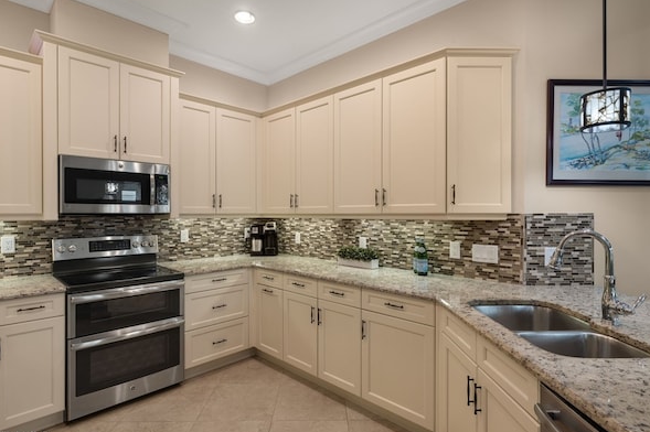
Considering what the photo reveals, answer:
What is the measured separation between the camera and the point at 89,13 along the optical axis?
253cm

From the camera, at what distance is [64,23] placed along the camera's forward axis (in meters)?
2.42

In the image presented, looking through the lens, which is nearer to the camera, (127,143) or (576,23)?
(576,23)

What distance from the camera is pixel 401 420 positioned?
2.21m

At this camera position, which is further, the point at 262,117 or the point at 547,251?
the point at 262,117

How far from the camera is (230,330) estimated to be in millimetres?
3112

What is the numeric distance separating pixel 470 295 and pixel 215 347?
2.25m

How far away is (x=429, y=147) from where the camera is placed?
2.32m

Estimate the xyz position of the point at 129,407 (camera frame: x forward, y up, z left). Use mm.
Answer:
(2447, -1408, 1435)

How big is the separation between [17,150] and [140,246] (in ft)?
3.61

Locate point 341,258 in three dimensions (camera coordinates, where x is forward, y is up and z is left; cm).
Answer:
(304, -39, -15)

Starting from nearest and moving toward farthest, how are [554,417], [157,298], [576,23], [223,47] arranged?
[554,417], [576,23], [157,298], [223,47]

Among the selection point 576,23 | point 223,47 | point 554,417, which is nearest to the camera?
point 554,417

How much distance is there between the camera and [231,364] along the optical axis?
10.4 ft

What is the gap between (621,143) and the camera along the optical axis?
2.02m

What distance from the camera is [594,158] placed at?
207 cm

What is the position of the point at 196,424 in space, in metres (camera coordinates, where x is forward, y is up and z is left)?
(2.26, -1.42, 0.87)

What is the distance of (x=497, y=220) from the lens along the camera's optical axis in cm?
228

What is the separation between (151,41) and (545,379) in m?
3.46

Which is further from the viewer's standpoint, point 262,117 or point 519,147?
point 262,117

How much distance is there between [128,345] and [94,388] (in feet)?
1.04

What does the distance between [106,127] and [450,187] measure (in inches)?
101

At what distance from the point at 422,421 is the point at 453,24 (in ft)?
9.13
